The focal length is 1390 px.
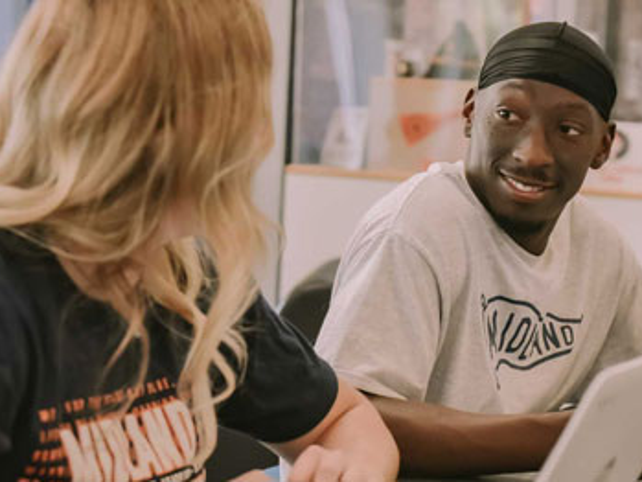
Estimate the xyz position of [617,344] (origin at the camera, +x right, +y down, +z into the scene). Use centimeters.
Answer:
(40, 14, 187)

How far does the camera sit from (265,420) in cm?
137

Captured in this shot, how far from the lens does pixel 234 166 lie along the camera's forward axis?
1108mm

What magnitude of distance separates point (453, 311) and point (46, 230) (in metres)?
0.70

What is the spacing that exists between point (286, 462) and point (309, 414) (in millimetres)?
124

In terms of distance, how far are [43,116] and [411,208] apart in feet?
2.20

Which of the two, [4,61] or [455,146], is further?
[455,146]

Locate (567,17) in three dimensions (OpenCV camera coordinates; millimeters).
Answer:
(916, -831, 5131)

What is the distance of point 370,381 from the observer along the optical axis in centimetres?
154

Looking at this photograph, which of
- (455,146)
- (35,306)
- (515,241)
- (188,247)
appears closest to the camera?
(35,306)

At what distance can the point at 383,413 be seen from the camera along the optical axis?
4.97ft

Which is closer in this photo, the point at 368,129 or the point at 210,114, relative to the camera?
the point at 210,114

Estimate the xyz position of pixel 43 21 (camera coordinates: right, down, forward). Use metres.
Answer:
(-0.21, -0.17, 1.09)

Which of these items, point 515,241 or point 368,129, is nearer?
point 515,241

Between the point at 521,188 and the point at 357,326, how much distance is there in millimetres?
284

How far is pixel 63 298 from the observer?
3.56 ft

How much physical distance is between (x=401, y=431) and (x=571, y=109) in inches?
17.8

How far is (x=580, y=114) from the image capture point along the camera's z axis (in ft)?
5.46

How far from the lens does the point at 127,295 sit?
3.79 ft

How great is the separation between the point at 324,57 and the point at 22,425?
4137mm

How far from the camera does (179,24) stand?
42.3 inches

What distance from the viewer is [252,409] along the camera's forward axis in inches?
53.4

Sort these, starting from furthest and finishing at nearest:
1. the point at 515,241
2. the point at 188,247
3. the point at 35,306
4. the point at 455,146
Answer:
1. the point at 455,146
2. the point at 515,241
3. the point at 188,247
4. the point at 35,306
